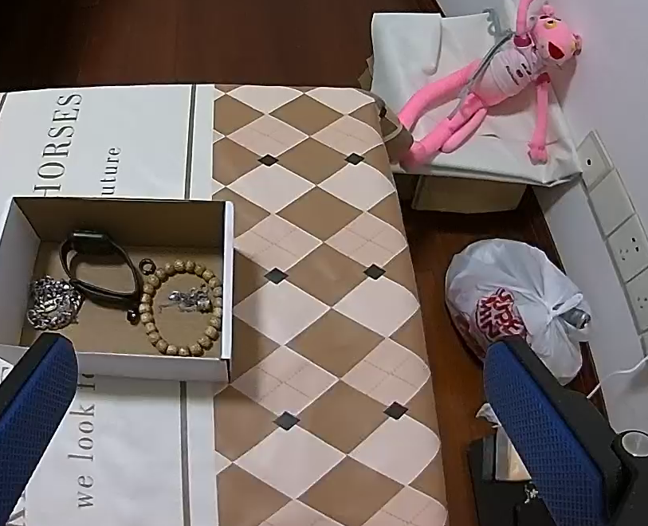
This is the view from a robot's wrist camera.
Q: From this vantage point, how far off is the white plastic bag located at 515,310? Give it in inches. Use a full sentence.
A: Along the camera's viewing axis, the white plastic bag located at 515,310 is 27.7 in out.
Q: Estimate depth: the pink plush toy located at 499,71. Give it in inches. Use a full sentence.
A: The distance between the lens and the pink plush toy located at 499,71 is 32.0 in.
Q: I'm wondering how far the black wristband located at 100,268 is from the white plastic bag located at 515,310. Give it in inches. Use a full sentence.
A: In the real scene, the white plastic bag located at 515,310 and the black wristband located at 100,268 are separated by 22.7 in, point to point.
Q: Quick one: depth of the chequered cloth located at 324,294? Give it in inches. Use a full sentence.
A: Relative to the camera, the chequered cloth located at 324,294 sits at a depth of 15.9 in.
Q: Give me the direct distance from the pink plush toy located at 499,71 to the chequered cloth located at 324,294. Give it in inches. Use a full sentence.
A: Measured in 3D, the distance from the pink plush toy located at 499,71 to the chequered cloth located at 324,294 is 25.2 in.
Q: Between the spot at pixel 447,381 and the spot at pixel 583,421, how far is it? Give it in inches. Use a full sentence.
A: The Euclidean distance from the spot at pixel 583,421 to the spot at pixel 447,381 measures 31.3 in.
Q: i need the depth for the black wristband located at 100,268
Give it in inches. Use a full sentence.
A: The black wristband located at 100,268 appears at a camera distance of 15.0 in.
